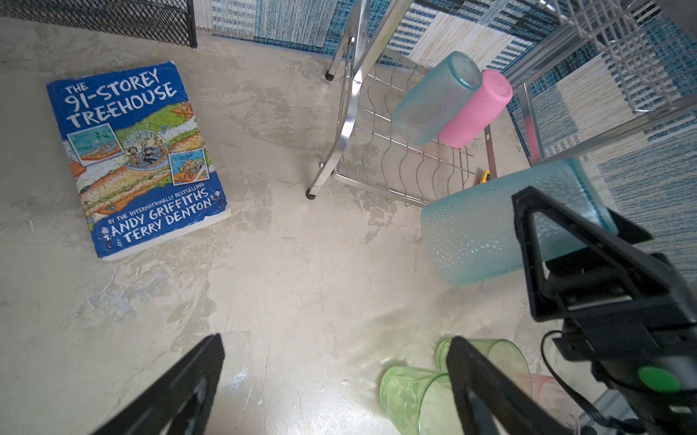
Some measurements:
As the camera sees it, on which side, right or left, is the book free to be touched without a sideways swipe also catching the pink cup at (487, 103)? left
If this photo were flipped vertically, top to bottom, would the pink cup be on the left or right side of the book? right
